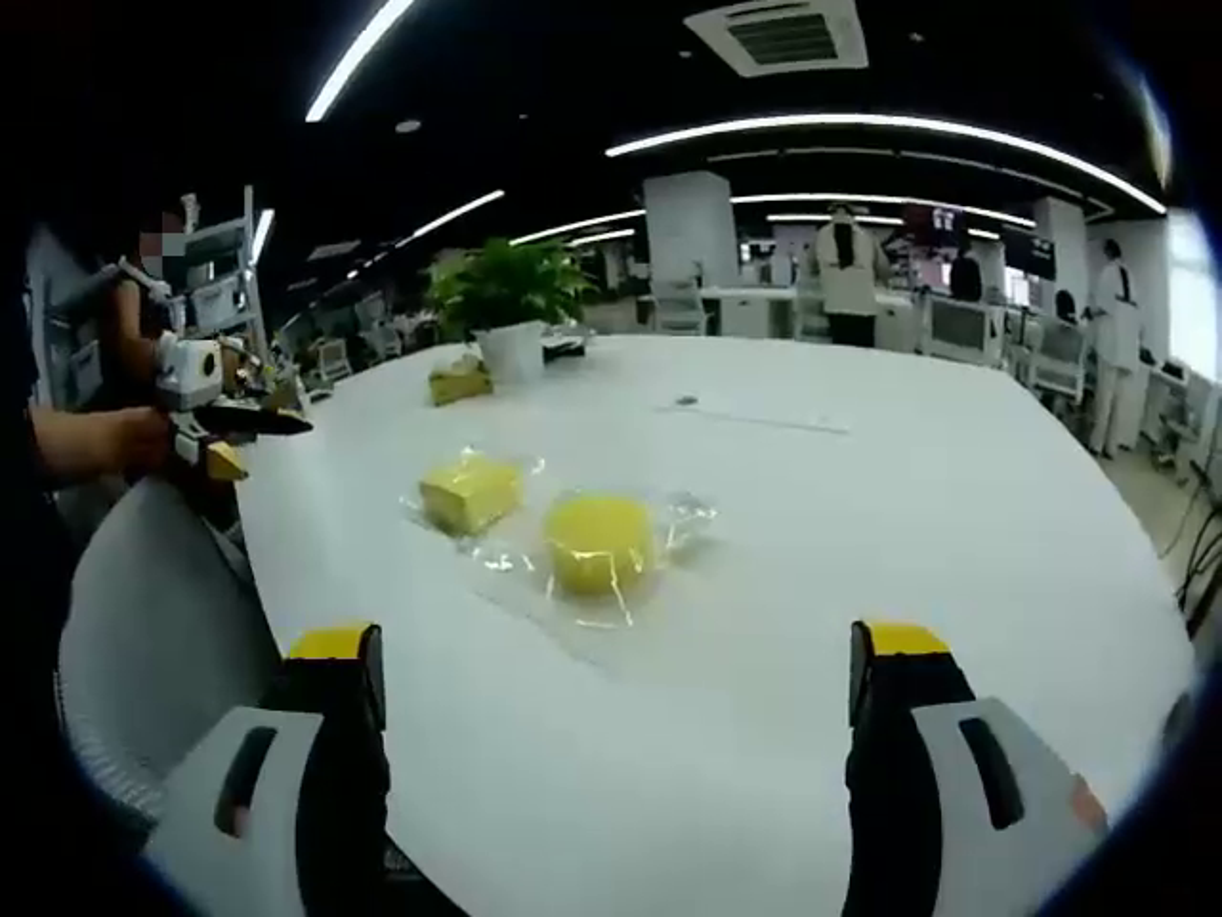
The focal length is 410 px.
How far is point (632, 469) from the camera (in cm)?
42.8
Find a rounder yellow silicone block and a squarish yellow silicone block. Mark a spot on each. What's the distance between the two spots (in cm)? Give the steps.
Rounder yellow silicone block: pixel (600, 535), depth ≈ 26.1 cm
Squarish yellow silicone block: pixel (468, 495), depth ≈ 33.3 cm
Difference across the image ≈ 11.8 cm
Depth difference = 33.3 - 26.1 = 7.2 cm
Straight-line distance = √(difference across the image² + depth difference²) = √(11.8² + 7.2²) = 13.8 cm
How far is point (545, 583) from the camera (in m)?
0.277
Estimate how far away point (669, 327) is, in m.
3.432
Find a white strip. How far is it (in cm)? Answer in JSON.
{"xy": [663, 142], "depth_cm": 328.8}
